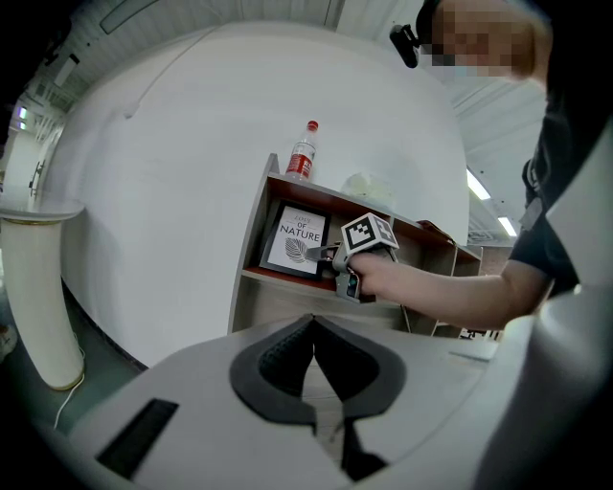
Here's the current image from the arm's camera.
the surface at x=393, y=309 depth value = 0.45 metres.
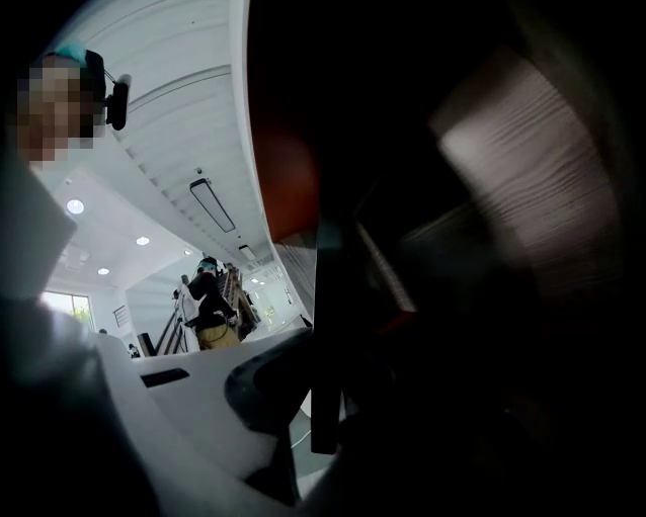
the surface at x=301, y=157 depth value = 0.10 metres.
